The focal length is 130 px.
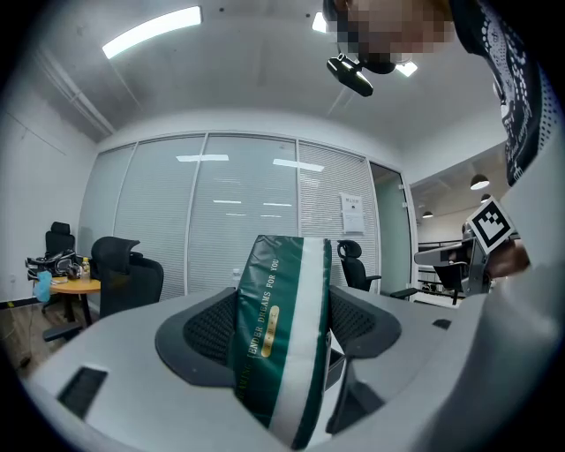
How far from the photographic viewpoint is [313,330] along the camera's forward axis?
6.8 centimetres

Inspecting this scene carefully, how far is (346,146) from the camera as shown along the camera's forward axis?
1629mm

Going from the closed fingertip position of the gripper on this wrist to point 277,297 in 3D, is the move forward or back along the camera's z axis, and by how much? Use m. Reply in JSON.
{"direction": "back", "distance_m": 0.026}

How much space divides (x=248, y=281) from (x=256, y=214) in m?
1.198

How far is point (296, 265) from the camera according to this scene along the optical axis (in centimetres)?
9.7

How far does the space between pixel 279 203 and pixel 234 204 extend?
44.2 centimetres

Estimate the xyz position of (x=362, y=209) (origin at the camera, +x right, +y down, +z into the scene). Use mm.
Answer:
(1016, -191, 1498)

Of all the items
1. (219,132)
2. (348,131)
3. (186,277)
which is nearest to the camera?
(186,277)

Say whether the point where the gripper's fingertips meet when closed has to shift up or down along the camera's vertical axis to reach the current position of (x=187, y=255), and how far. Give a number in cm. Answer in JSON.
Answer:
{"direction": "down", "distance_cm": 23.5}

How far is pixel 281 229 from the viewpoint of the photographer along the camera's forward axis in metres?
1.284

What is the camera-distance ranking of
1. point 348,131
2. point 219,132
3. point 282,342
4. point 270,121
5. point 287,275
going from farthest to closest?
1. point 348,131
2. point 270,121
3. point 219,132
4. point 287,275
5. point 282,342

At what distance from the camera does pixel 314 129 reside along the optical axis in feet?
5.159

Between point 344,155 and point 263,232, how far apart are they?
1489 millimetres

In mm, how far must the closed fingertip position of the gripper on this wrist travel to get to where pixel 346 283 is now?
1527

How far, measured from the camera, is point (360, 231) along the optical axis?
144.8 centimetres

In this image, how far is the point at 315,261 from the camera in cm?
9.7

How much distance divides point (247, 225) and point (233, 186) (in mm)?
421

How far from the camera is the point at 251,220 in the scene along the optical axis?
1.247 m

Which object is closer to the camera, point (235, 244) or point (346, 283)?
point (235, 244)

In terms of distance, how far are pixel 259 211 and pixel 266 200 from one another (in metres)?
0.125

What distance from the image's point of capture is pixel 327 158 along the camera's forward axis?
1.523m

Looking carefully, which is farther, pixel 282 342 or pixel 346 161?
pixel 346 161

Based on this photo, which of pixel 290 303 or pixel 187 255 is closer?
pixel 290 303

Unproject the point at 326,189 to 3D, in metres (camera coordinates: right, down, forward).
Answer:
(0.519, -0.408, 1.447)

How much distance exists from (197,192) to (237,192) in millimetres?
408

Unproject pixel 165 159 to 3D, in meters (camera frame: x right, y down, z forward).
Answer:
(-1.329, -0.760, 1.157)

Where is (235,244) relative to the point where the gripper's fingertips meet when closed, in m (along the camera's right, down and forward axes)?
(-0.428, 0.124, 1.077)
